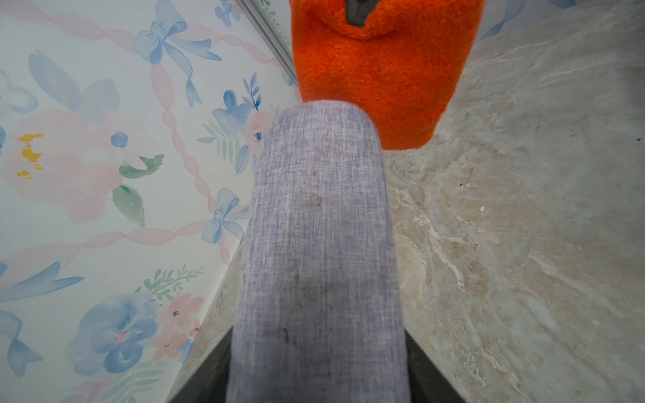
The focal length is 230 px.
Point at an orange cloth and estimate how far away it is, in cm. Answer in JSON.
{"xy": [388, 66], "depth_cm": 16.1}
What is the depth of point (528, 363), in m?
0.227
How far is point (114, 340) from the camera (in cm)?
45.6
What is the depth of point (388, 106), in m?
0.176
